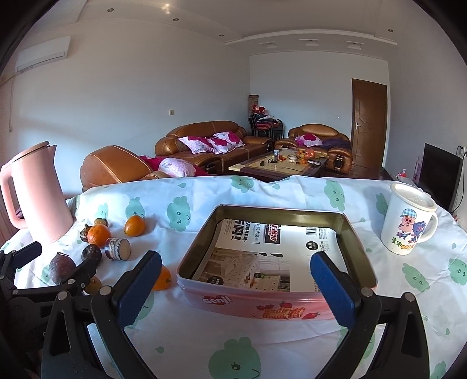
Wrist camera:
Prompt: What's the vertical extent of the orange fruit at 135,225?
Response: Its top is 0.026 m up.

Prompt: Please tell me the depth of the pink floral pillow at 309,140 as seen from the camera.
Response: Roughly 3.147 m.

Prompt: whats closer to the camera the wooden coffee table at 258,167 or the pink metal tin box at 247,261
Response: I'd say the pink metal tin box.

